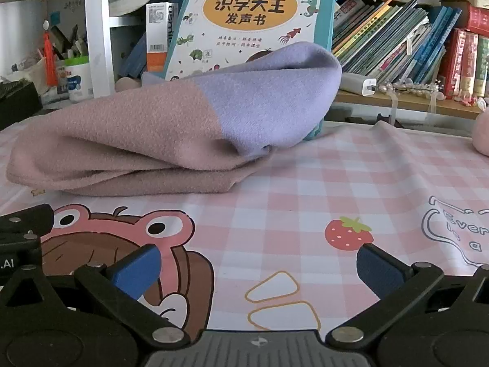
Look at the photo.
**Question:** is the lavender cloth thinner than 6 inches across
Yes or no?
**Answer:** yes

